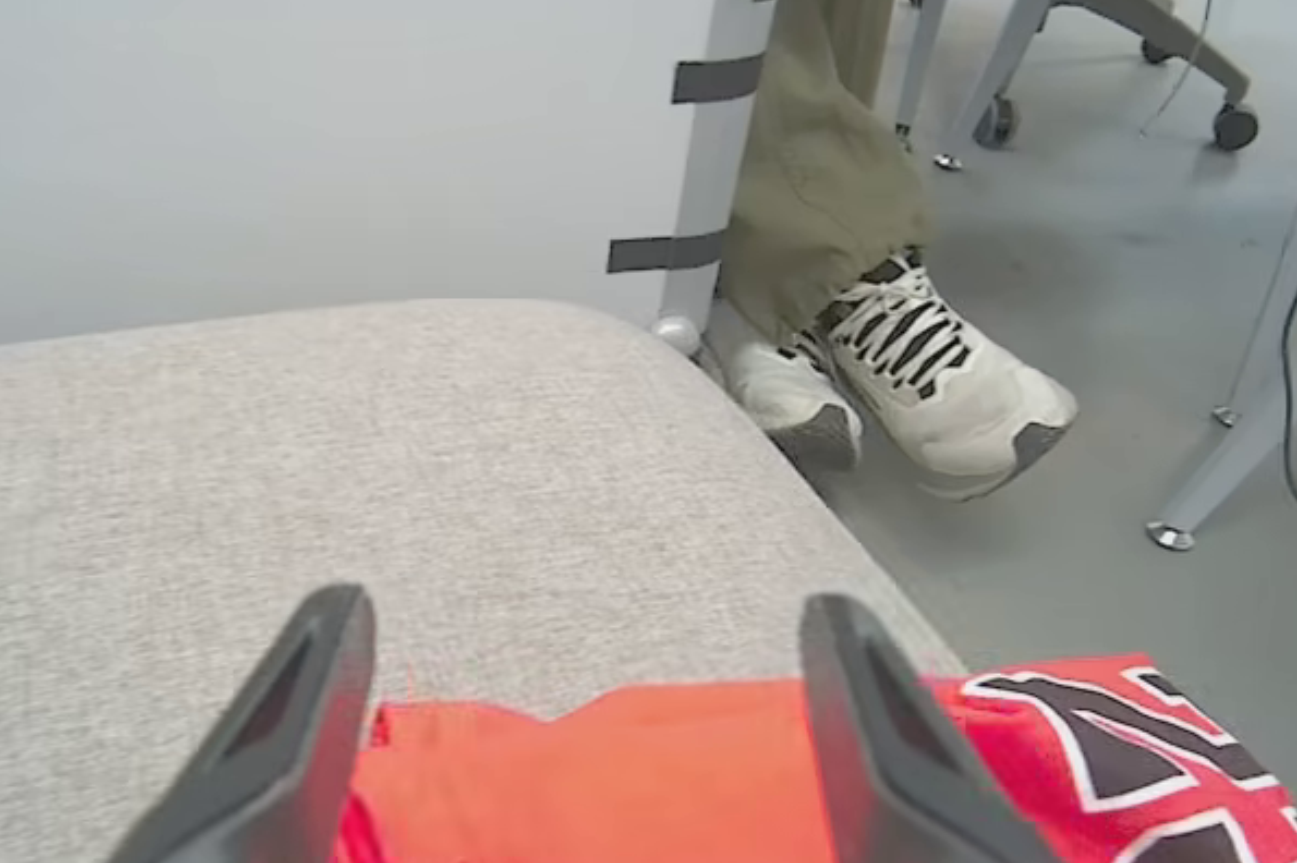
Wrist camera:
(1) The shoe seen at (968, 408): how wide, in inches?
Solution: 4.1 inches
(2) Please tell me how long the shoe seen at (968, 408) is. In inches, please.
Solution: 7.9 inches
